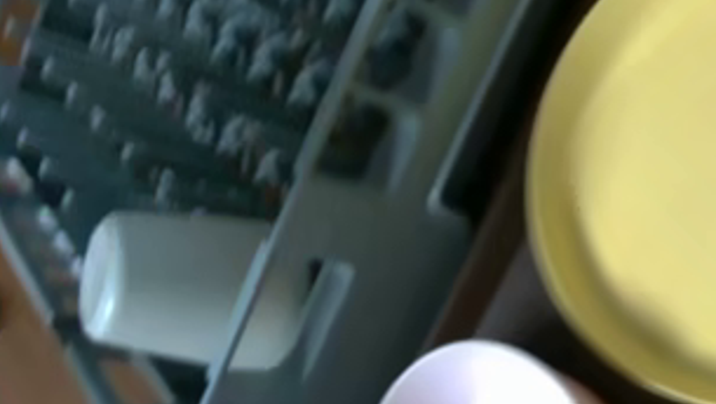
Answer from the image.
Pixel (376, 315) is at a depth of 13.8 inches.
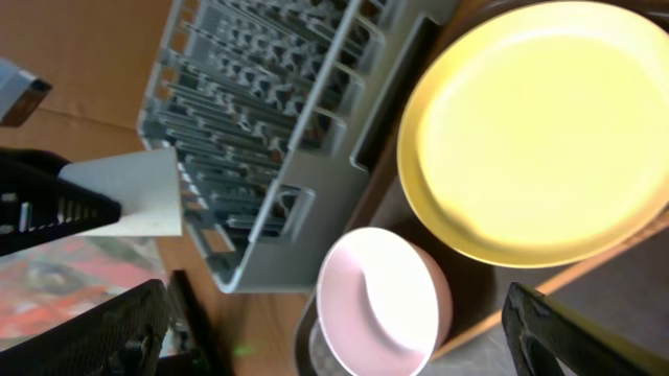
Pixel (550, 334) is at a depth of 3.0 inches.
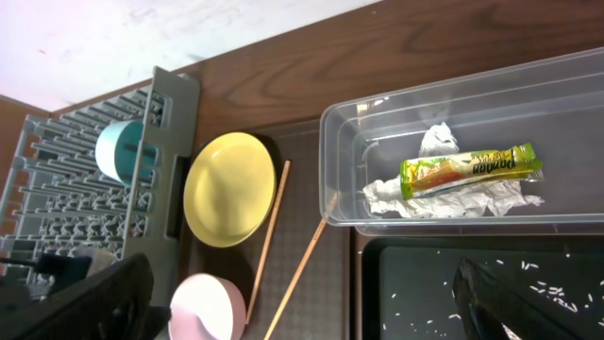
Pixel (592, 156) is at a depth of 11.7 inches.
